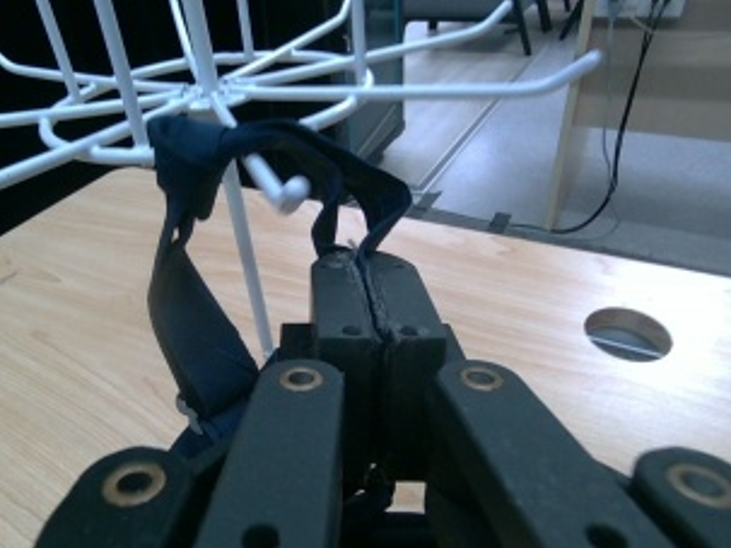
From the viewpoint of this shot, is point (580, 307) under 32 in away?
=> Yes.
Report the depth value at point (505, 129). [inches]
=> 85.3
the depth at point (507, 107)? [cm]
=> 234.7
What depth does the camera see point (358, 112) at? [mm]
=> 1729
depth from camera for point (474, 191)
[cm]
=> 178.9
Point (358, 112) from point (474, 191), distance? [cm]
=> 46.7
